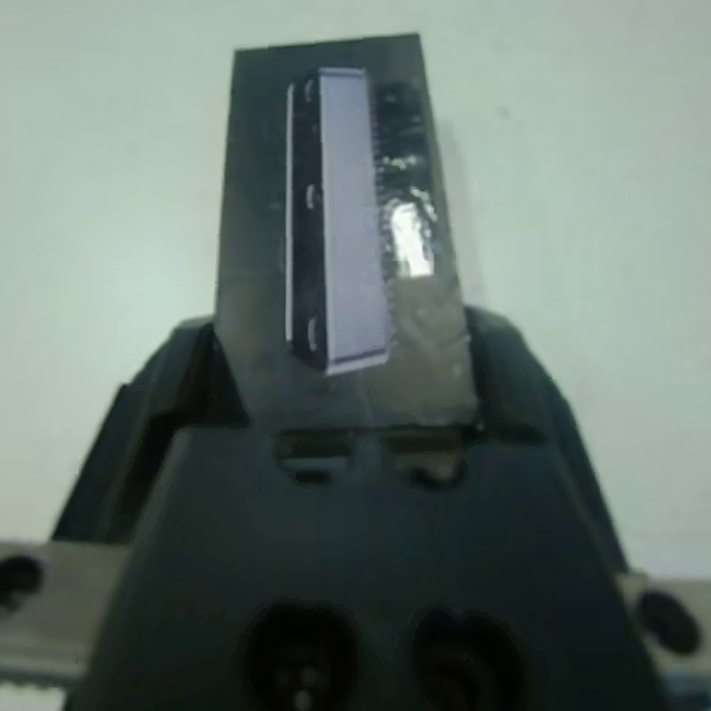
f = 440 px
Find the true width of the black box at (341, 329).
[A] 5.3 cm
[B] 10.5 cm
Answer: A
depth of the black box at (341, 329)
[A] 9.3 cm
[B] 20.1 cm
[C] 4.3 cm
[D] 2.0 cm
Answer: A
